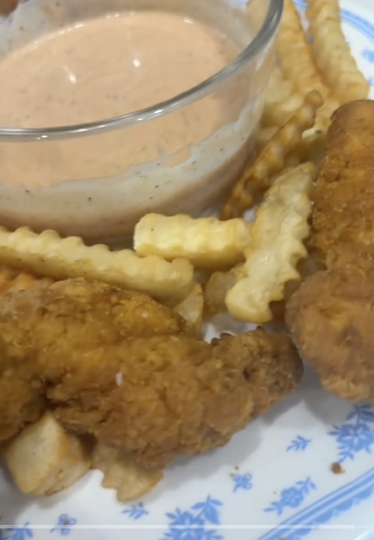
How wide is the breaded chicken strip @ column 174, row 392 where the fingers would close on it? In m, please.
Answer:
0.031 m
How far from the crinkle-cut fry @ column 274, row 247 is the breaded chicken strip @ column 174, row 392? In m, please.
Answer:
0.052 m
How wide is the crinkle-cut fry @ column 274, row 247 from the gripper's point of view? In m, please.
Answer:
0.016 m
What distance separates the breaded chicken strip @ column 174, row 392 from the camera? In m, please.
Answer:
0.250 m
